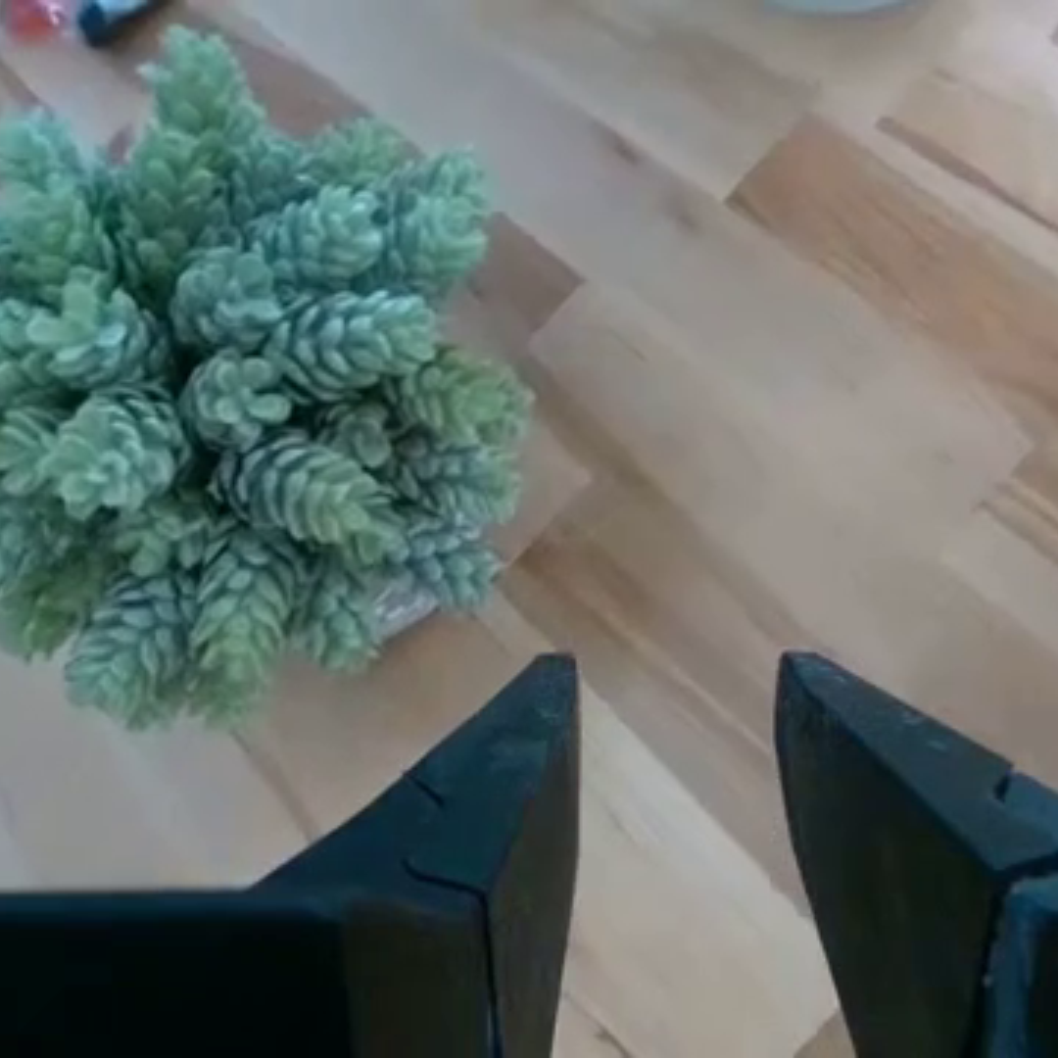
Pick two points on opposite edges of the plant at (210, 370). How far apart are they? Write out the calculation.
Real size ~ 12.8 cm
Endpoints: (67, 683), (320, 133)
Size in pixels = sqrt((320 - 67)**2 + (683 - 133)**2) = 605 px
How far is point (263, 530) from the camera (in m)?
0.193
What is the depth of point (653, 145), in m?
0.307
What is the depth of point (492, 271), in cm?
31.5
